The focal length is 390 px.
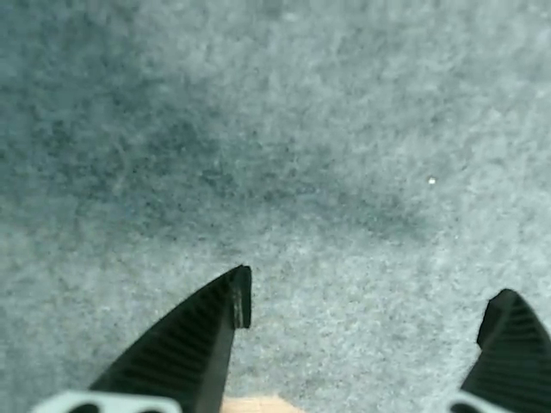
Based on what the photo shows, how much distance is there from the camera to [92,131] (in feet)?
0.394

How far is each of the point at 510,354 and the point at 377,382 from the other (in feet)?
0.252

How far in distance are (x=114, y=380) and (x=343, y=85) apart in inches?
3.87

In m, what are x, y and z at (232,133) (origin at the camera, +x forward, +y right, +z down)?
(0.122, -0.017, -0.023)

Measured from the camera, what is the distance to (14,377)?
146mm

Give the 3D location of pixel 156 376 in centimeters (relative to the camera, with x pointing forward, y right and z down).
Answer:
(8.1, -2.7, 3.5)

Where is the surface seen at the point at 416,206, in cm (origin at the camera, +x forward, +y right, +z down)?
(13.3, 4.5, 0.0)

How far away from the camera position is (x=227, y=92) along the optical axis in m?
0.118

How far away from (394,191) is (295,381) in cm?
8.3

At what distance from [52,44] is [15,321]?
0.316ft

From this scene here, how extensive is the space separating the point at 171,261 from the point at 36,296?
0.162 feet

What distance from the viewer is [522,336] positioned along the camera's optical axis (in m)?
0.091

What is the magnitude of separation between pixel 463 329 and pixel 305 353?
60 mm

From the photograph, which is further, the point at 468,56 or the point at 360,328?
the point at 360,328

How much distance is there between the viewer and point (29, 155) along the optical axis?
0.399 ft

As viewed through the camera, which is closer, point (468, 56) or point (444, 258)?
point (468, 56)

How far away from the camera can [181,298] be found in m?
0.139

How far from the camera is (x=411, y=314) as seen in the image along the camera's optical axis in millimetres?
144

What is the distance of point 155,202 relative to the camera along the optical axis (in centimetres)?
12.8

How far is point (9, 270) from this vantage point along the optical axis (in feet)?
0.436
